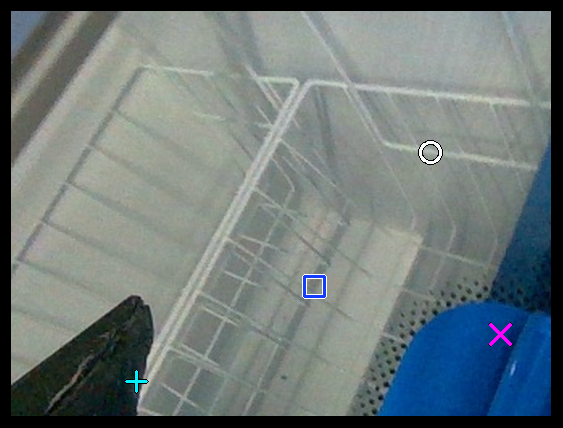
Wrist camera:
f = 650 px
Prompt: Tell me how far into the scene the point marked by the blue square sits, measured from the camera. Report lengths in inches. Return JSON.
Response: {"answer_in": 26.2}

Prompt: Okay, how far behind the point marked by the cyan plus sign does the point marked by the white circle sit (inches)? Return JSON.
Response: {"answer_in": 15.2}

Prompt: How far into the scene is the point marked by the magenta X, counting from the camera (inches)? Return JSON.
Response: {"answer_in": 7.1}

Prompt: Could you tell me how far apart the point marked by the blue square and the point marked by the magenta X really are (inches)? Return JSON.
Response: {"answer_in": 19.2}

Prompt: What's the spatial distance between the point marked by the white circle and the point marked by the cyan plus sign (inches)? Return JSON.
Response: {"answer_in": 16.4}

